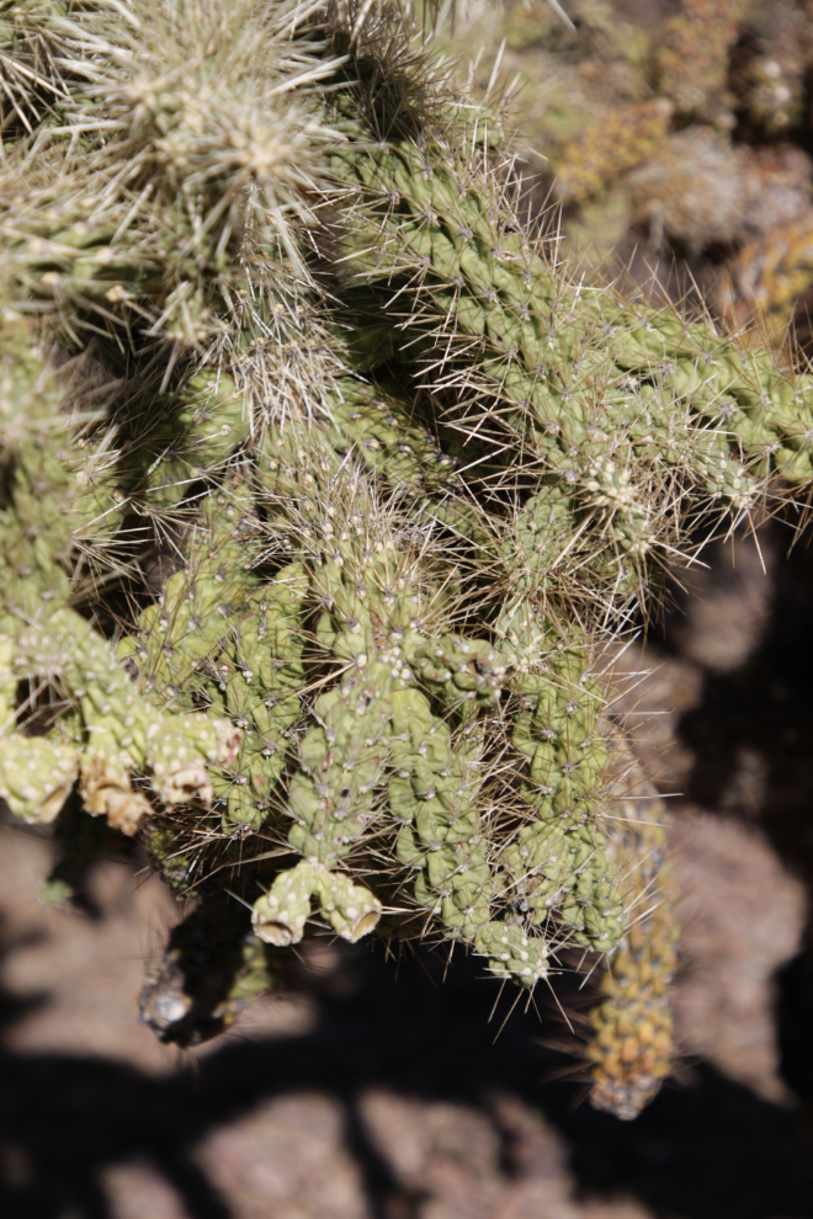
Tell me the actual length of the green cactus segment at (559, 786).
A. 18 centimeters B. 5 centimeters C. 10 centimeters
C.
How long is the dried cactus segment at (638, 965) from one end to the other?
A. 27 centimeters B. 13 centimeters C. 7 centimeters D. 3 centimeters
B.
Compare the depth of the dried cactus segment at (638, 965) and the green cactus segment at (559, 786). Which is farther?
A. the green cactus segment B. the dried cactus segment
B.
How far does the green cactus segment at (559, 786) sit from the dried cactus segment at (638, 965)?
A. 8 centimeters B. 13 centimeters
B.
